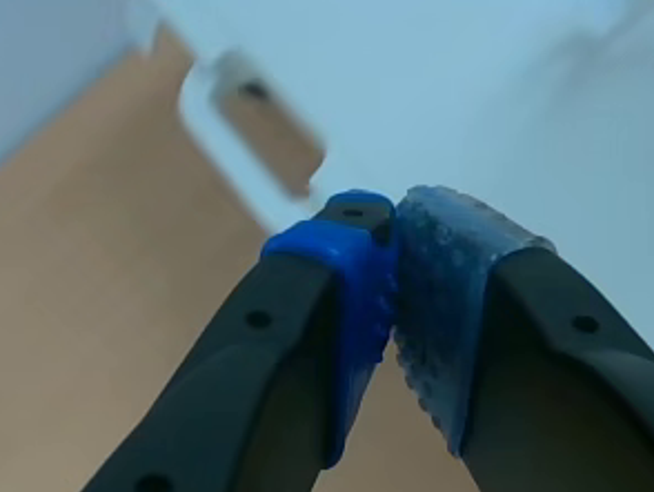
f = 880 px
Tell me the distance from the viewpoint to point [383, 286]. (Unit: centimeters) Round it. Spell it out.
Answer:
twelve centimetres
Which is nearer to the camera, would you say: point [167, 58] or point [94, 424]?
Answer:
point [94, 424]
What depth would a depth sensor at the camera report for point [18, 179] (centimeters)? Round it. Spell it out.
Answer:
eighty-one centimetres
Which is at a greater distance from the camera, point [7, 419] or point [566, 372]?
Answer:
point [7, 419]
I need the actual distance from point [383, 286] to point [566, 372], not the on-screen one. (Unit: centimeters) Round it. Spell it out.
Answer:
four centimetres
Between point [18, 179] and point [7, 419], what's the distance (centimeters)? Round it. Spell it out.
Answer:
twenty-four centimetres
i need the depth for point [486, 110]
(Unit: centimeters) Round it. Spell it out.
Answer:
thirty-eight centimetres
